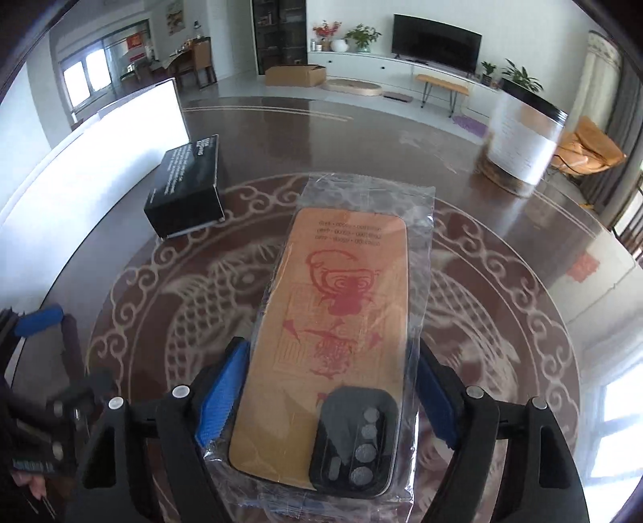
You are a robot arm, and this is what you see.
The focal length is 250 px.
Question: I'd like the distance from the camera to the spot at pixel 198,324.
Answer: Depth: 0.116 meters.

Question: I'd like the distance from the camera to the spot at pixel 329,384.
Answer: Depth: 0.096 meters.

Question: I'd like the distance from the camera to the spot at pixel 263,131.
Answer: Depth: 0.242 meters.

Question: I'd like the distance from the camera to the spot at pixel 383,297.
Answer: Depth: 0.118 meters.

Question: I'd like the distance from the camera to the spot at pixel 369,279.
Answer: Depth: 0.123 meters.

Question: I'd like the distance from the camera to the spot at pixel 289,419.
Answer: Depth: 0.089 meters.

